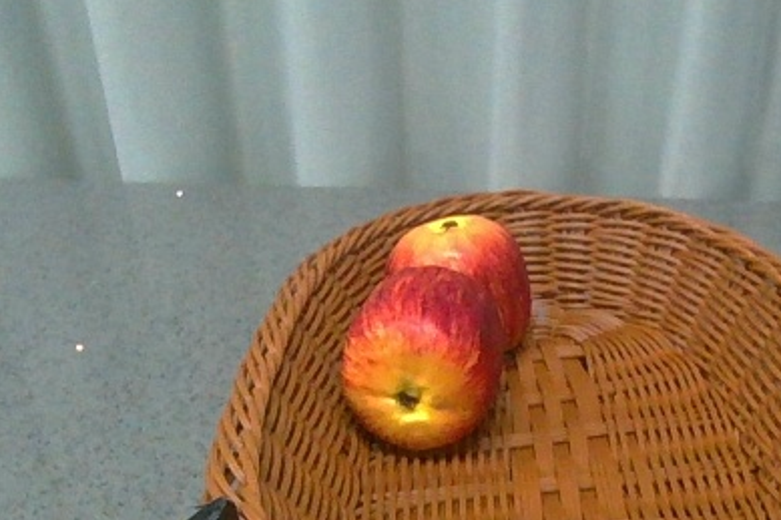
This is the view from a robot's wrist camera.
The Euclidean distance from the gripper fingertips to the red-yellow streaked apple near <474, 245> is 27.7 centimetres.
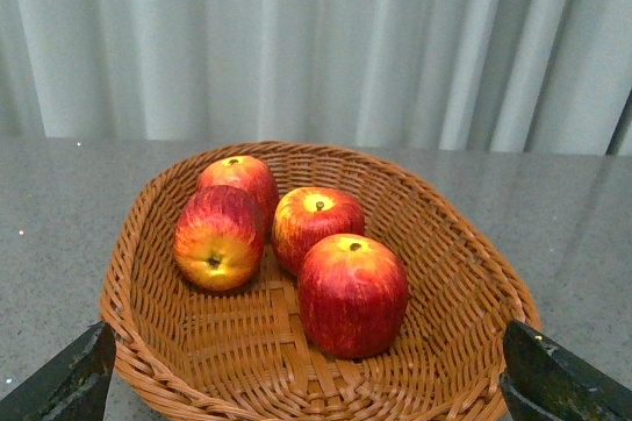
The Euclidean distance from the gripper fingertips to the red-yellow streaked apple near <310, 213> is 23.4 centimetres.
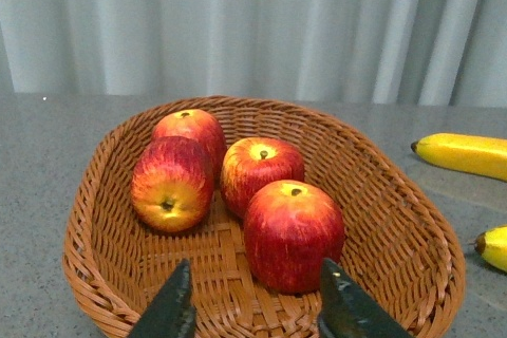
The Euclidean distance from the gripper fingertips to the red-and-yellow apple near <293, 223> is 16.3 centimetres.
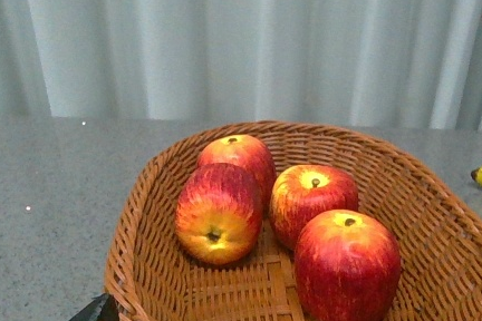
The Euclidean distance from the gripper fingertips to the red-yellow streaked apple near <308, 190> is 23.3 centimetres.
